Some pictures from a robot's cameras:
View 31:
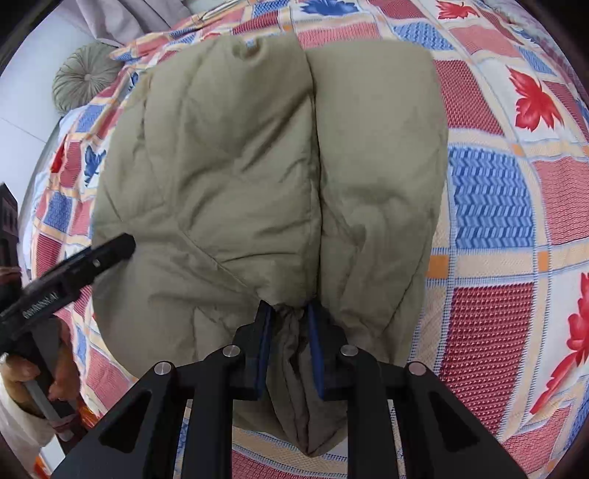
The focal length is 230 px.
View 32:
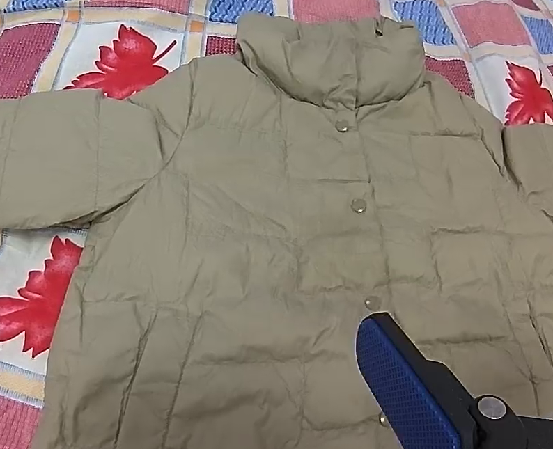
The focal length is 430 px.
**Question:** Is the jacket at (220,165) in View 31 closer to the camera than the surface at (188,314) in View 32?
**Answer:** yes

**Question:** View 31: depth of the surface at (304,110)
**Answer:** 4.3 inches

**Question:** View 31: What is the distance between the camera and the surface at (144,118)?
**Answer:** 5.0 inches

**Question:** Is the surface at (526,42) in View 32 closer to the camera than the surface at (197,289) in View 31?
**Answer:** no

